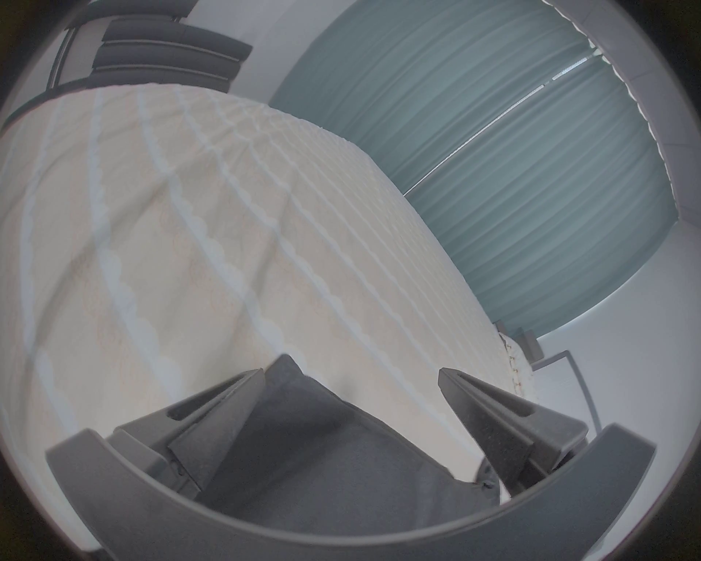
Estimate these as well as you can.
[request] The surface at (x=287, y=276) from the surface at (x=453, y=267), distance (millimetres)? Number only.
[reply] 932
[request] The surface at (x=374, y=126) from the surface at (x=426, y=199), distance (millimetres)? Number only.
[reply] 716
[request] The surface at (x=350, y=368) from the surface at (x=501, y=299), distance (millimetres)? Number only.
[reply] 1753
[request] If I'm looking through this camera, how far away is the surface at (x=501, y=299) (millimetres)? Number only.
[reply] 1353
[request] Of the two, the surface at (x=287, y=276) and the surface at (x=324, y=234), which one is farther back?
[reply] surface at (x=324, y=234)
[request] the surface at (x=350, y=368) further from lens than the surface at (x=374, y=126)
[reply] no
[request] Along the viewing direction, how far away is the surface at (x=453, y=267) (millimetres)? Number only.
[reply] 898
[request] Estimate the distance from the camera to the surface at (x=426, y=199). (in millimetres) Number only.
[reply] 1294
